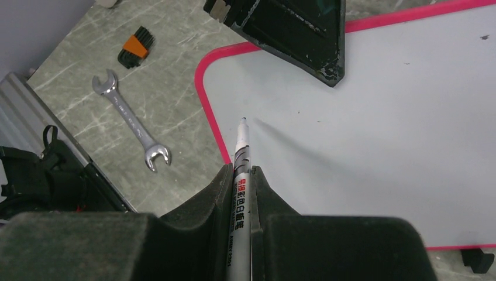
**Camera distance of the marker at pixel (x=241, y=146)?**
158 mm

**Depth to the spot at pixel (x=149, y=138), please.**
420 mm

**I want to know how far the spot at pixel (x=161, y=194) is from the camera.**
404 mm

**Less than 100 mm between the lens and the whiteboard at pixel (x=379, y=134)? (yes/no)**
no

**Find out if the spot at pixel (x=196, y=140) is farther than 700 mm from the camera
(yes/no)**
no

